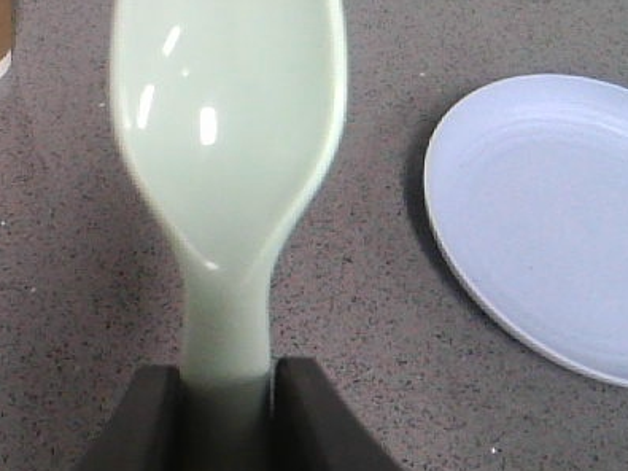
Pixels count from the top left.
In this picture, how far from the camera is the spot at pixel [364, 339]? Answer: 17.5 in
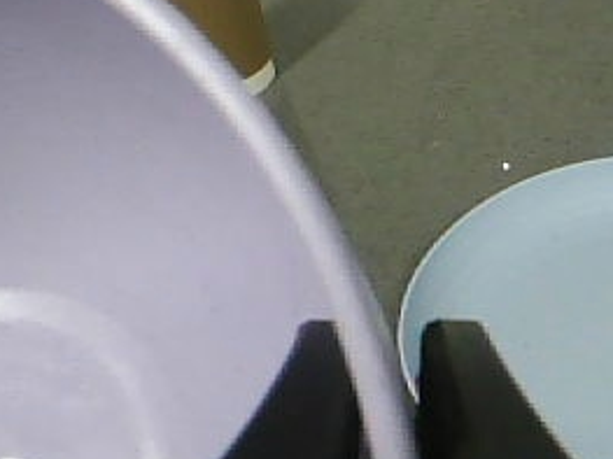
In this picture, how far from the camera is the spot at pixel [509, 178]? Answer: 27.3 in
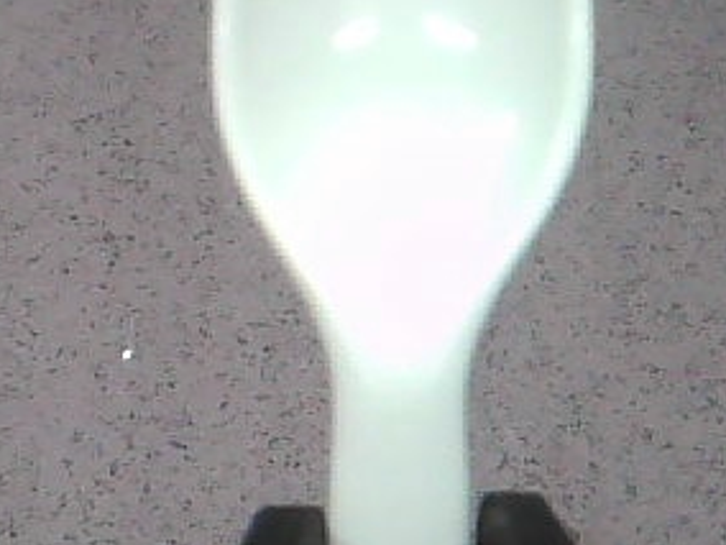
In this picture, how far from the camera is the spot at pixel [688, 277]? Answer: 20.2 in
